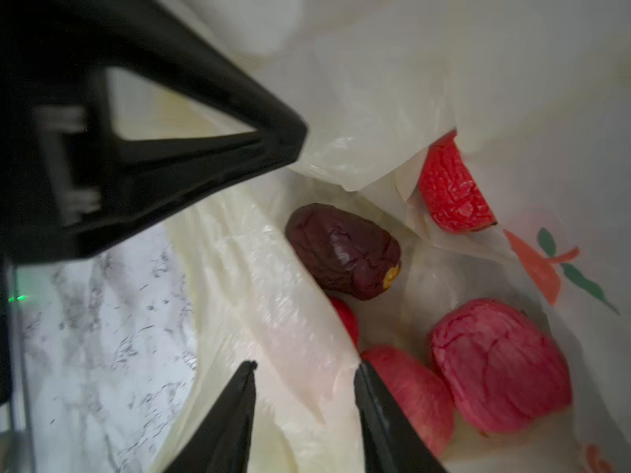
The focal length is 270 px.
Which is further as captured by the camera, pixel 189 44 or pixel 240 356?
pixel 240 356

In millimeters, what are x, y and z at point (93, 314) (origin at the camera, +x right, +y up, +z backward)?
(-216, -71, -250)

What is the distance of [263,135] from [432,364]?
16.2cm

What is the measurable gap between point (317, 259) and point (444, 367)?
0.308ft

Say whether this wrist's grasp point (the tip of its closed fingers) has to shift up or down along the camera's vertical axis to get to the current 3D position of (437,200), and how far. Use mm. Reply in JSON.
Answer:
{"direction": "up", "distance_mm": 72}

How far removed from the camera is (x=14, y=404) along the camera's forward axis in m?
0.240

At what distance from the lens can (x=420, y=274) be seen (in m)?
0.217

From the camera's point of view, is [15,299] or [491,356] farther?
[15,299]

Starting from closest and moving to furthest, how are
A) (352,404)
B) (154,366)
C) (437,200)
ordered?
(352,404), (437,200), (154,366)

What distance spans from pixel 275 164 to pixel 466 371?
0.144m

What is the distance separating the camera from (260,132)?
0.278 ft

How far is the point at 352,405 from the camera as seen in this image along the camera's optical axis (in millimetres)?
142

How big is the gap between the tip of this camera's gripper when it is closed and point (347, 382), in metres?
0.056

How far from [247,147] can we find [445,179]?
5.38 inches

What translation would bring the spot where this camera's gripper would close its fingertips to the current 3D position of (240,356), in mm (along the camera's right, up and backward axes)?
(-48, -25, -80)

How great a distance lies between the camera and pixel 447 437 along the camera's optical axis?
0.478ft

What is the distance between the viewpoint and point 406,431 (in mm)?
66

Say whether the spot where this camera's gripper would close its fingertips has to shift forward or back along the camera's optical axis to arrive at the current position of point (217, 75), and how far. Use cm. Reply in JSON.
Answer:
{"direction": "back", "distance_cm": 2.8}

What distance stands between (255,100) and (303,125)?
0.068 feet

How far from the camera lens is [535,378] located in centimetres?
13.8

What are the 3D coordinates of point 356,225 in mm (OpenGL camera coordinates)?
(27, 7, -177)

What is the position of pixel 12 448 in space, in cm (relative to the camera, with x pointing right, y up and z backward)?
(-27.2, -17.8, -23.1)

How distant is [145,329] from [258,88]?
246mm

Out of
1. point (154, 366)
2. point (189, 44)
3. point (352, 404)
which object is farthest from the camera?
point (154, 366)

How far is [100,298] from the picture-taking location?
0.832ft

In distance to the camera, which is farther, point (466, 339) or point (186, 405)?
point (186, 405)

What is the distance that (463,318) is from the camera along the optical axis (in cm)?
16.1
